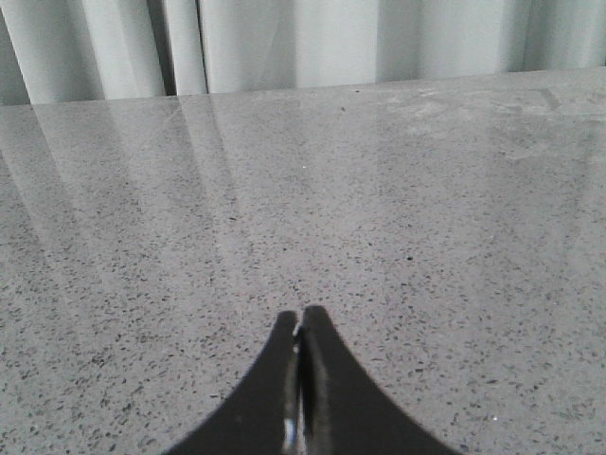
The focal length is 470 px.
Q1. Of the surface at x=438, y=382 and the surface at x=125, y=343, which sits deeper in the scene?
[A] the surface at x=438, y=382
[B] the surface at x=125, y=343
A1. B

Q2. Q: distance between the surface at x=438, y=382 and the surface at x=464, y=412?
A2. 1.6 cm.

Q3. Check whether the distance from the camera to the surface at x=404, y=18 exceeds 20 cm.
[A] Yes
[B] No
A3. A

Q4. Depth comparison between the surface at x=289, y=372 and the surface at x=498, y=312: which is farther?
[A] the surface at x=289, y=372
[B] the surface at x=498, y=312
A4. B

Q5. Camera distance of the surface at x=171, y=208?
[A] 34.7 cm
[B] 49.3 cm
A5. A

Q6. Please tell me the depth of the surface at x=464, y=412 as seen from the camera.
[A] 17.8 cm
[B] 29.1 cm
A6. A

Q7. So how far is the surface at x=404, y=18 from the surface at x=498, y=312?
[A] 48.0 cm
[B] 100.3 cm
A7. A

